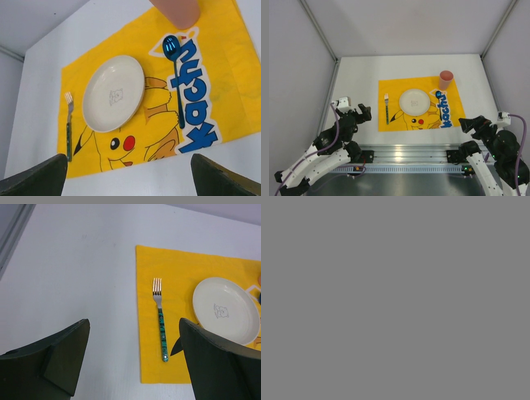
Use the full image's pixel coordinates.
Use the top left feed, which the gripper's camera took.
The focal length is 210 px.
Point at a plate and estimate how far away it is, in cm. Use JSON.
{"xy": [113, 94], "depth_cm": 52.7}
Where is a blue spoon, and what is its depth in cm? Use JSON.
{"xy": [170, 46], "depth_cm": 43.8}
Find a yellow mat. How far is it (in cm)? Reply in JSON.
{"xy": [246, 77], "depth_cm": 34.2}
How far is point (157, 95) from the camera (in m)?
0.441
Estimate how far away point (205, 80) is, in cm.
38.4
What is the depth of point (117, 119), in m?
0.495
